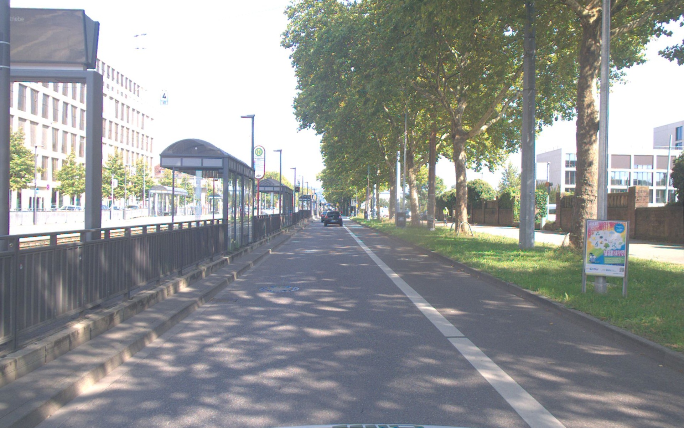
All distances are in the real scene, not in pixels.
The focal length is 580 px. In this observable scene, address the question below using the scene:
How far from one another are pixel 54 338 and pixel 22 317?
537mm

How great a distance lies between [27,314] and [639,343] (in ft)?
20.5

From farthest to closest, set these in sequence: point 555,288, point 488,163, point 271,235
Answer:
point 488,163, point 271,235, point 555,288

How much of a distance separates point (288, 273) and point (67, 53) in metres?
8.04

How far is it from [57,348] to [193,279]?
18.5 ft

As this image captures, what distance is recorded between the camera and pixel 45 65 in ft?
22.9

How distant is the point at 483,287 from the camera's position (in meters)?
11.2

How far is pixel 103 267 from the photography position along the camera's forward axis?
694 centimetres

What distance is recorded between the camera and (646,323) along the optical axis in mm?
7276

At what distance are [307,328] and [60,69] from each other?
434cm

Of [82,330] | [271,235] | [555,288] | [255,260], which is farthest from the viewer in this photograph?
[271,235]

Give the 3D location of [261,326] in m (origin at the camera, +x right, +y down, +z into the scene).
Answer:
(-1.15, 1.48, 7.70)

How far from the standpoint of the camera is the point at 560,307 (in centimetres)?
862

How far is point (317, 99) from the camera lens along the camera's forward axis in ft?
89.3

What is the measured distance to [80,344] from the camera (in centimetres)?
590

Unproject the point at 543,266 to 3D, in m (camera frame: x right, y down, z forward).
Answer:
(4.77, 1.29, 14.04)

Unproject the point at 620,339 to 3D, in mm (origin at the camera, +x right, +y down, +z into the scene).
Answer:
(3212, 1451, 6782)

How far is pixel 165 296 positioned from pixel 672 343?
695 centimetres

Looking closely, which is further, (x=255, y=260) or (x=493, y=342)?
(x=255, y=260)

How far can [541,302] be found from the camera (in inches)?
364

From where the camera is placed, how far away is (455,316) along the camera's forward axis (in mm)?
8278

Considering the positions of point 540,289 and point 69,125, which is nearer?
point 540,289
